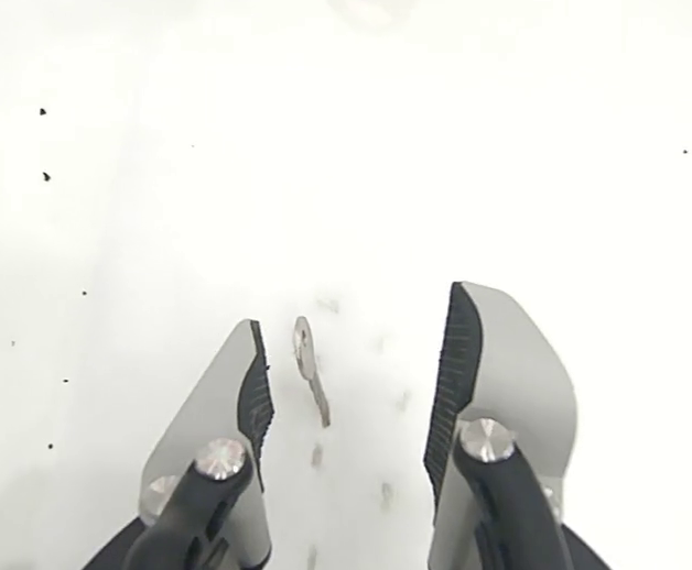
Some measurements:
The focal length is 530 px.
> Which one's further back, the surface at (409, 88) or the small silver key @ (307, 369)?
surface at (409, 88)
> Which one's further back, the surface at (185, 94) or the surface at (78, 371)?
surface at (185, 94)
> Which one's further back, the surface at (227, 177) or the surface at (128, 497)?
surface at (227, 177)
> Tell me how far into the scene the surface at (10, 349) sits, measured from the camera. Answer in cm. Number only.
15.6
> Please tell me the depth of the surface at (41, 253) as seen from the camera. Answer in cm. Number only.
17.0
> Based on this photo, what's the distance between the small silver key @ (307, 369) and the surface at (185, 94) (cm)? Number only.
11.7
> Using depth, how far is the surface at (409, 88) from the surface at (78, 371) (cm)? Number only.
16.7
